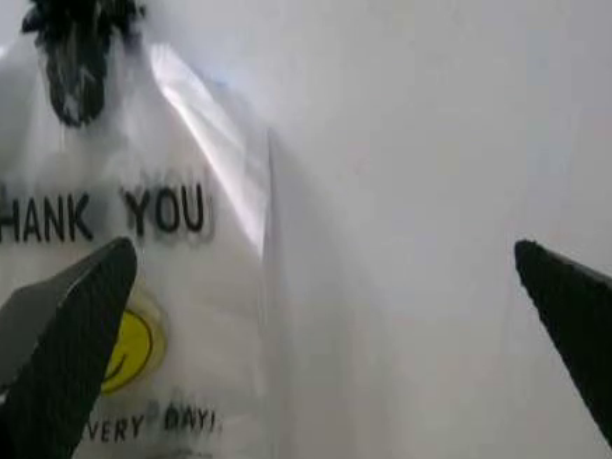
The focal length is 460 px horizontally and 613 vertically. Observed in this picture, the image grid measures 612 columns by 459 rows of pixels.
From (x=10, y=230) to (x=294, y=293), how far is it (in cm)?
24.8

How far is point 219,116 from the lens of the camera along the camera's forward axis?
361 mm

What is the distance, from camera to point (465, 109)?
0.394 meters

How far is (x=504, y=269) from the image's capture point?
40.6 centimetres

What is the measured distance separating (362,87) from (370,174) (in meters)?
0.056

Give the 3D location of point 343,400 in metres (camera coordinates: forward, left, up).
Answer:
(0.417, -0.034, -0.118)

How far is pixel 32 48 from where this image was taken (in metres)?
0.370

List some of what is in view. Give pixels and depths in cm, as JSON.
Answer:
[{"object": "bag", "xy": [193, 305], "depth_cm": 35.4}]

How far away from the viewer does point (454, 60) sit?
0.391 meters

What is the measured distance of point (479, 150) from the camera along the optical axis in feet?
1.303

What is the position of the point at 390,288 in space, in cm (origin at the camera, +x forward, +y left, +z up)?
(40.8, -7.3, -4.0)

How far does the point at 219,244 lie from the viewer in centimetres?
34.4

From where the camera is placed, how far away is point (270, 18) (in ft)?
1.284

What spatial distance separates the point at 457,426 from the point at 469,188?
0.161 metres

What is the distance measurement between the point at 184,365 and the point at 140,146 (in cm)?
13.9
